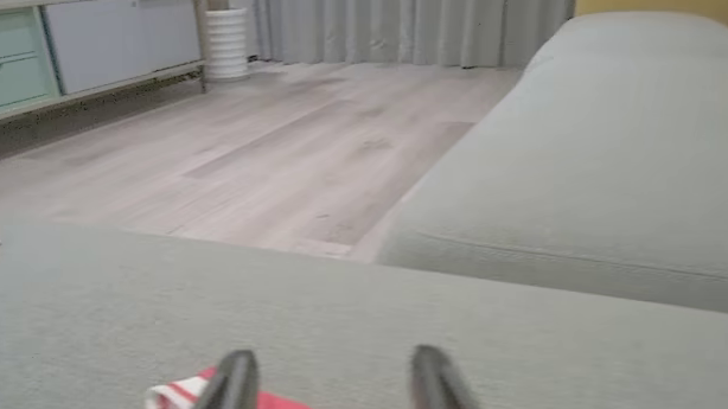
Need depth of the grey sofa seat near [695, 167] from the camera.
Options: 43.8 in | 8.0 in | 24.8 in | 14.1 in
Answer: 24.8 in
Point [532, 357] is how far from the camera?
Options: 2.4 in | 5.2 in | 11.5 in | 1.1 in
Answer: 11.5 in
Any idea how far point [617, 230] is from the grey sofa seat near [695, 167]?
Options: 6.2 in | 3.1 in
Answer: 6.2 in
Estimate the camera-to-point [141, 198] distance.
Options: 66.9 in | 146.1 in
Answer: 66.9 in
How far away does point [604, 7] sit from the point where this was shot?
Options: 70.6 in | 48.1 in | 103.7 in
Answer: 103.7 in
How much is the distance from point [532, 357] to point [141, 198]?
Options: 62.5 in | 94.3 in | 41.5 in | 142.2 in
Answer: 62.5 in
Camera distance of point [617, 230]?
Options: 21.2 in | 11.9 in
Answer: 21.2 in
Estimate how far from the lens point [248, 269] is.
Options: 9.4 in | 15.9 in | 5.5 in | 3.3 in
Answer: 15.9 in
